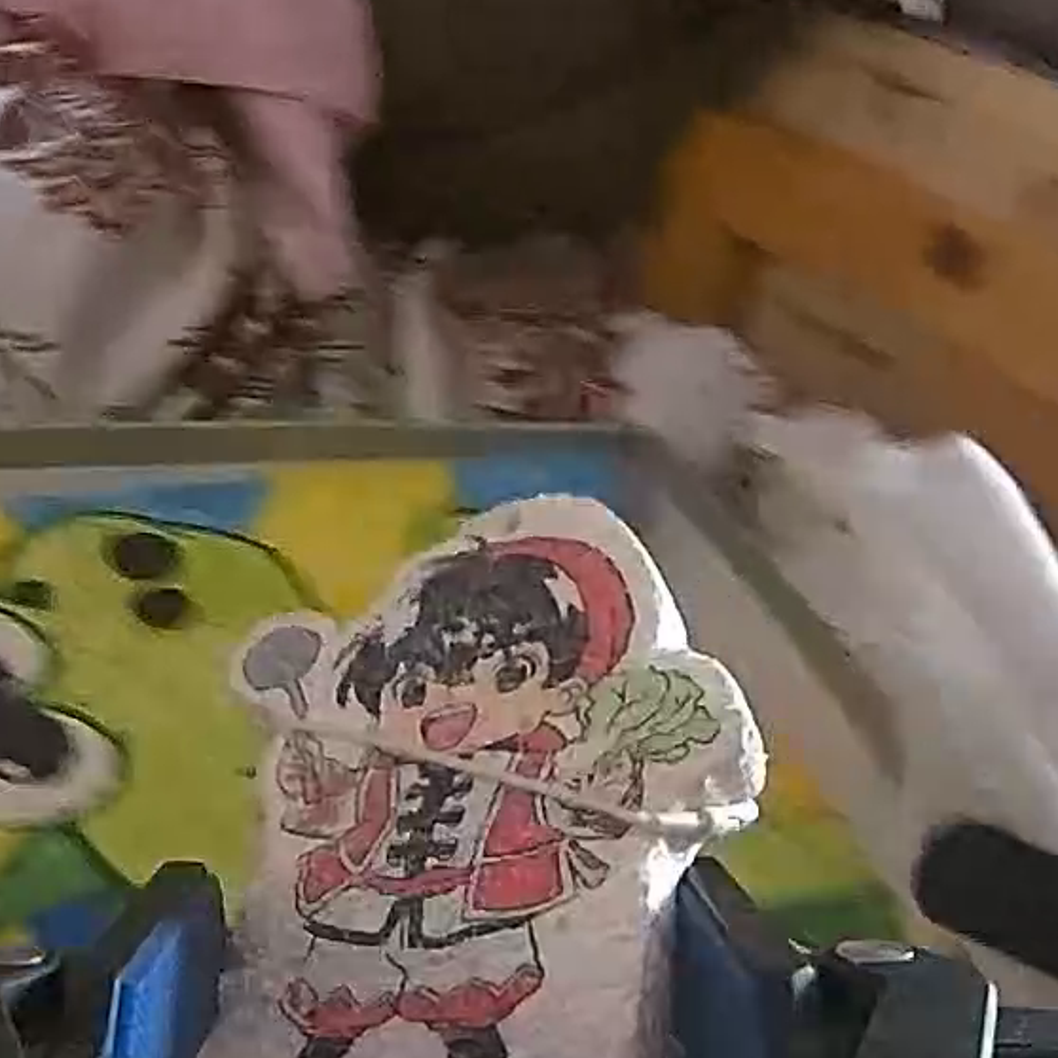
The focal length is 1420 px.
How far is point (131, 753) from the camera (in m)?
0.387
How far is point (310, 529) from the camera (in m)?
0.476
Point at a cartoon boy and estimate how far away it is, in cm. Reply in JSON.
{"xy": [429, 876], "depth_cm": 13.8}
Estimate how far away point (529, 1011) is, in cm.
12.7
